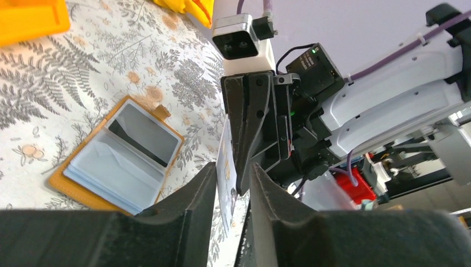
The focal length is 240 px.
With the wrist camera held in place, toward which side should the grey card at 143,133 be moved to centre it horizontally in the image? Right
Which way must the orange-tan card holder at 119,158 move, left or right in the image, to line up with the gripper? Right
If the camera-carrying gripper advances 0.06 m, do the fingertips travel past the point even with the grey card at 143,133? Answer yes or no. No
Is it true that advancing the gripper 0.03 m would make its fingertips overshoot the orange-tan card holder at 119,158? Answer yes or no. No
